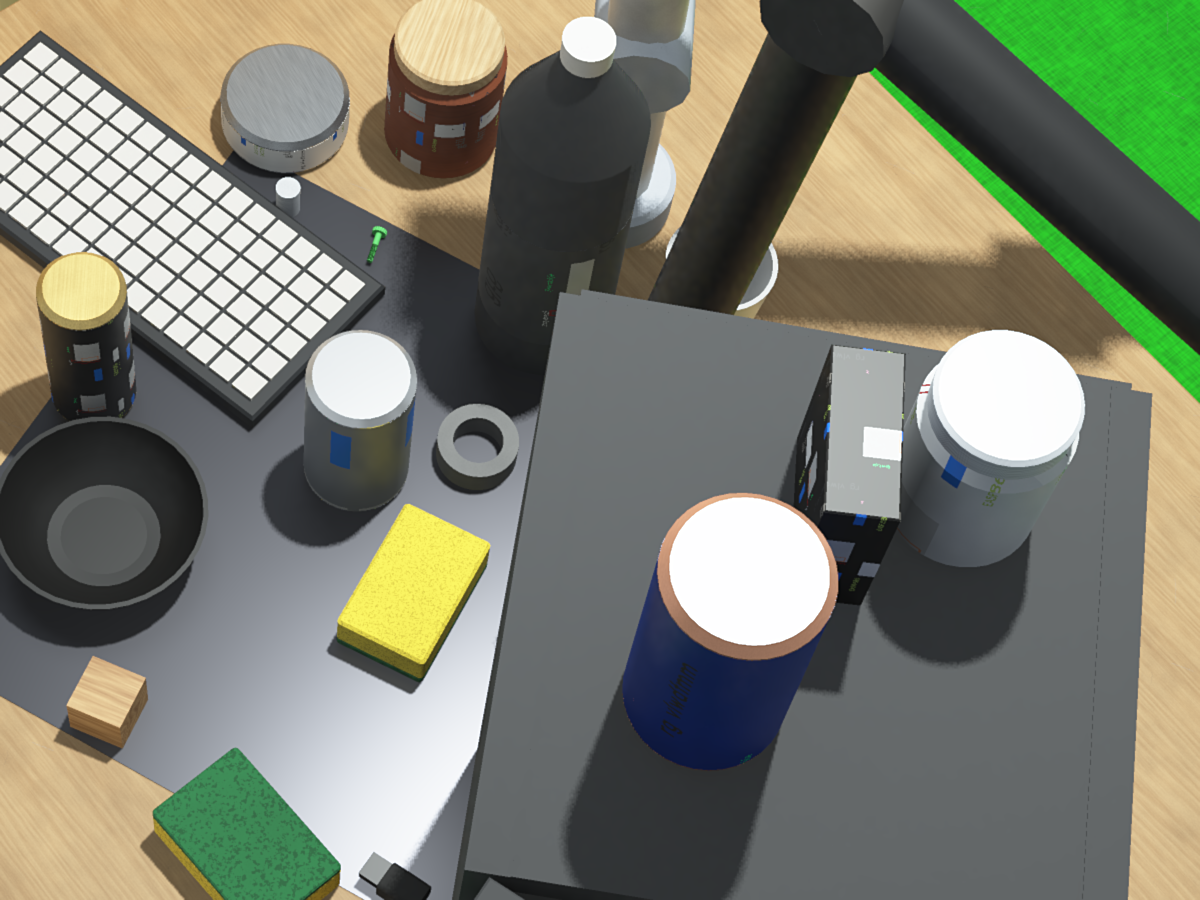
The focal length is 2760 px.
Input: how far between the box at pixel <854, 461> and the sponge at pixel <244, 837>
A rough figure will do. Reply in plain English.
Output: roughly 65 centimetres
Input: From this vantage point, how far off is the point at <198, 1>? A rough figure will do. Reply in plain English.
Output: 189 centimetres.
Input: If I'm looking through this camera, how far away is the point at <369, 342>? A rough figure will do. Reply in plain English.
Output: About 164 centimetres from the camera.
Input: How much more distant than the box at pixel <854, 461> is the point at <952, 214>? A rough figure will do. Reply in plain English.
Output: The point at <952, 214> is farther by 81 centimetres.
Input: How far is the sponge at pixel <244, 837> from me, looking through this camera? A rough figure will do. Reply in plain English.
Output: The camera is 159 centimetres from the sponge at pixel <244, 837>.
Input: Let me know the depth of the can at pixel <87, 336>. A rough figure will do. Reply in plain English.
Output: Looks like 163 centimetres.
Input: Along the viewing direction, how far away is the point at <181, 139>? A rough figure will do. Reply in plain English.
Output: Close to 182 centimetres.
